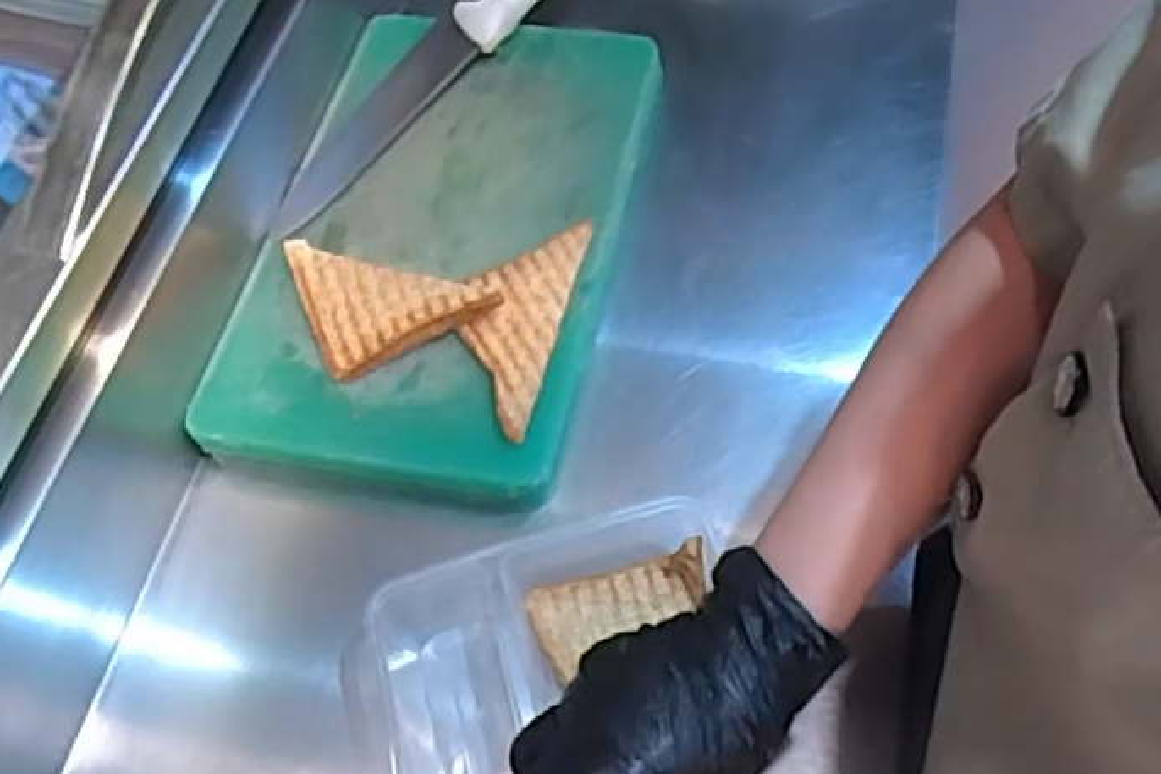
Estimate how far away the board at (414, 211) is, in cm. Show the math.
Opposite edges: (531, 26), (407, 493)
True span ~ 28.4 cm
Apparent span = sqrt((531 - 407)**2 + (493 - 26)**2) = 483 px
Focal length ~ 1070 px
Distance = focal length * true span / apparent span = 1070 * 28.4 / 483 = 62.9 cm
